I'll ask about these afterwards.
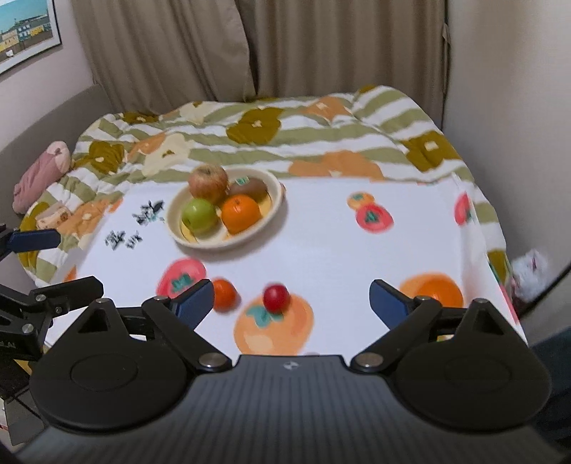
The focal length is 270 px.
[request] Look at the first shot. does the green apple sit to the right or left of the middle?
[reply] left
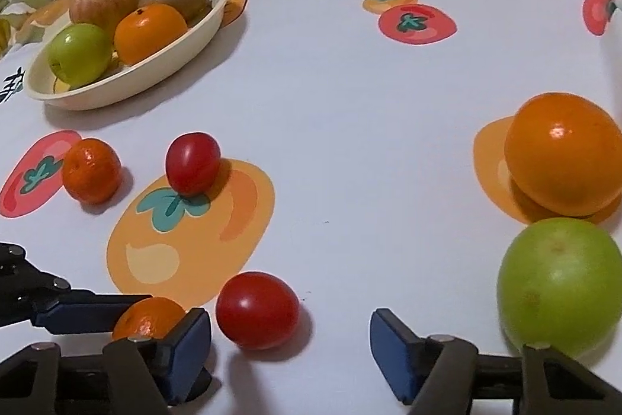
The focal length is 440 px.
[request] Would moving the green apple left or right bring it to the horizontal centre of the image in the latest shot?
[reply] left
